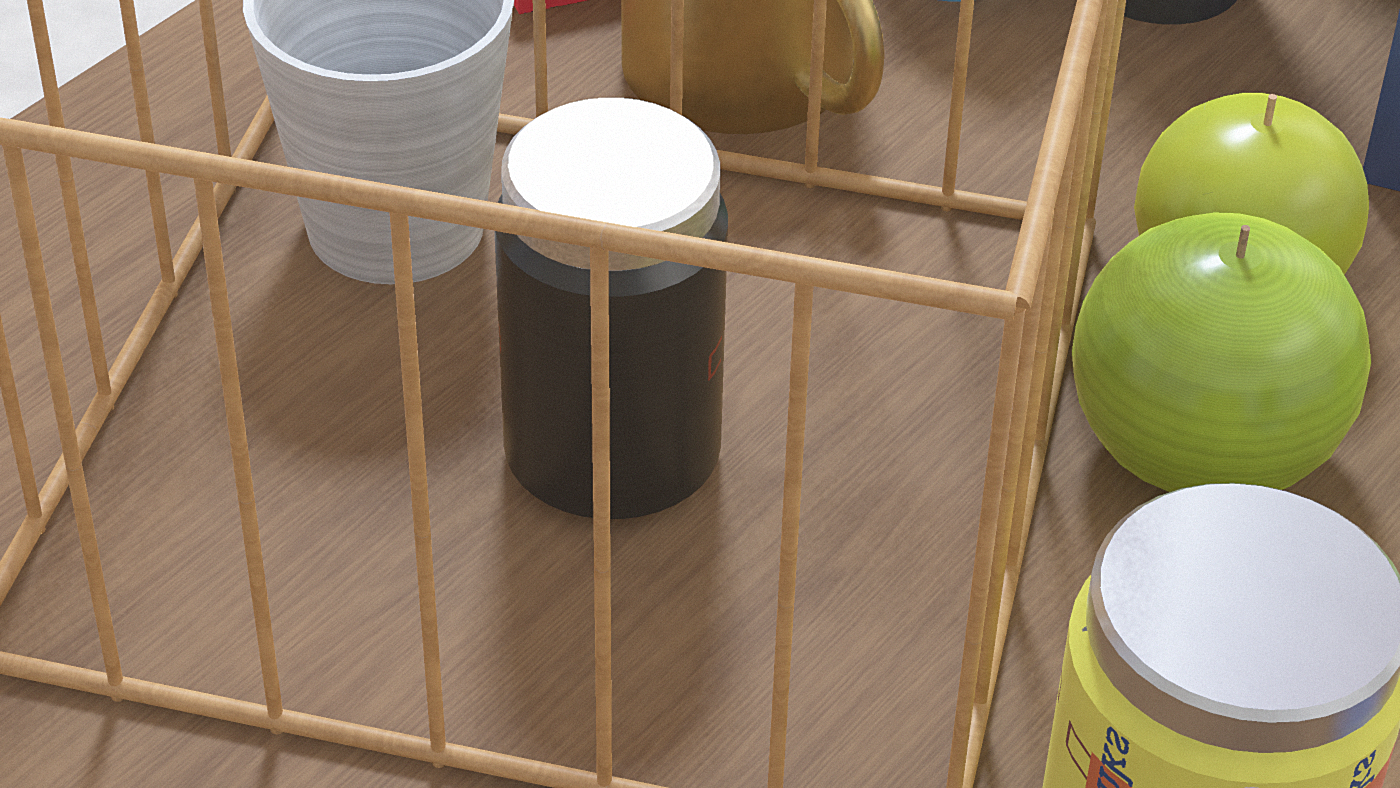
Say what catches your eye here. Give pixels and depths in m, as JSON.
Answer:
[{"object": "cup", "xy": [385, 114], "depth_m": 0.832}]

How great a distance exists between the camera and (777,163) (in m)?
0.927

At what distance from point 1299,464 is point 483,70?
0.864 feet

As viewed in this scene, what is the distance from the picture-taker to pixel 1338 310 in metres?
0.789

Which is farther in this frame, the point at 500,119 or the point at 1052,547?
the point at 500,119

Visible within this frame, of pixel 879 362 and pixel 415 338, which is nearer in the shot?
pixel 415 338

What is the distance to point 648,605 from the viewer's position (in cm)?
79.7

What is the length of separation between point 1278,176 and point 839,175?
15.0cm

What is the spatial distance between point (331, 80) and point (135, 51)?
5.7cm

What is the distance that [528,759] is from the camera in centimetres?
74.8

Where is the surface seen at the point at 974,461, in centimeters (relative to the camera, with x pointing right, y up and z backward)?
(8.1, -2.0, -84.0)

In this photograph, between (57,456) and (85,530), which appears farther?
(57,456)

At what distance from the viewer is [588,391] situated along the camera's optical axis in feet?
2.550

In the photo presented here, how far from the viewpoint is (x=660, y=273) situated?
29.72 inches

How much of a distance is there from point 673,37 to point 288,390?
16.7cm

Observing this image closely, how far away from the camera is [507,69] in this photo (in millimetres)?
971

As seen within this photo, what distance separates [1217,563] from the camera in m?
0.672

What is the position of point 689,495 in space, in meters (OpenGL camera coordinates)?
(-0.003, -0.029, -0.819)
